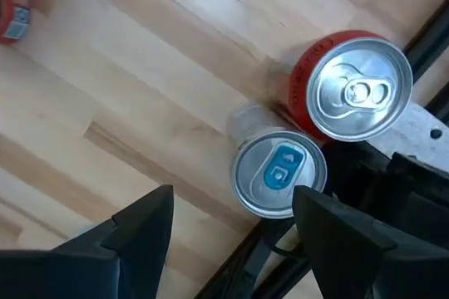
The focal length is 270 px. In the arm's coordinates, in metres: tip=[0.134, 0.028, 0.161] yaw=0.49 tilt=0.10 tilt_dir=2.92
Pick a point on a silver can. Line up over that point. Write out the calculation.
Silver can: pixel (279, 162)
Going straight down, the gripper lands at: (233, 162)
Offset right in the image: about 0.025 m
Offset up in the image: about 0.002 m
Image right, in the arm's axes = (cos(yaw), sin(yaw)) = (cos(0.49), sin(0.49)) = (0.882, 0.471)
Image up, in the arm's axes = (-sin(yaw), cos(yaw)) = (-0.471, 0.882)
Move = offset right * image right + offset up * image up = 0.025 * (0.882, 0.471) + 0.002 * (-0.471, 0.882) = (0.021, 0.014) m
Target = tip + move = (0.134, 0.028) + (0.021, 0.014) = (0.155, 0.042) m
Distance to move = sqrt(0.021^2 + 0.014^2) = 0.025 m
Lined up already (within 0.02 m)? 0.025 >= 0.02, so no
